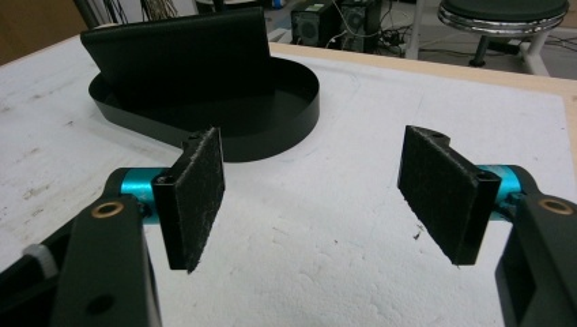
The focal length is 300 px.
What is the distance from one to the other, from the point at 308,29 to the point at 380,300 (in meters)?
1.555

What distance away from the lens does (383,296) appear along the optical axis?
0.174 m

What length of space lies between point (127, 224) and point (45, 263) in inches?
0.83

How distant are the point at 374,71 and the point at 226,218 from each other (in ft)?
0.867

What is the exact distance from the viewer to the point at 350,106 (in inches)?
12.55

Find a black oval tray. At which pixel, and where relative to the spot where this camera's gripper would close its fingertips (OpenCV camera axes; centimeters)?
(286, 102), offset (-1.1, -7.4, 22.3)

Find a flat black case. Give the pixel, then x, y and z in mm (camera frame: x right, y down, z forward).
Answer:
(184, 57), at (-111, -112, 314)

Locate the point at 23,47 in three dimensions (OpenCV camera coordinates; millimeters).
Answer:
(-1311, -574, 1458)

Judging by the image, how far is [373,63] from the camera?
414 mm

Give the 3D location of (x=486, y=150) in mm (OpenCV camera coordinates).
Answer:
(170, -11, 252)

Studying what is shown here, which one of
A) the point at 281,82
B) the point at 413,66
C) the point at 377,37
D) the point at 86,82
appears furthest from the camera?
the point at 377,37

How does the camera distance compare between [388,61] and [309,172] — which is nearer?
[309,172]

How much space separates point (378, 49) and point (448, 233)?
195.4 cm

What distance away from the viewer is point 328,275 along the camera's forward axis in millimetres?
186

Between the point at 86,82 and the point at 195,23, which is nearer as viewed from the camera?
the point at 195,23

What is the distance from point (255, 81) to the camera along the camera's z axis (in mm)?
338

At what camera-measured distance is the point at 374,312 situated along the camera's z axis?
16.8 cm

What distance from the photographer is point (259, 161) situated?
27.1 centimetres

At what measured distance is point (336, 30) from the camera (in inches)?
63.68
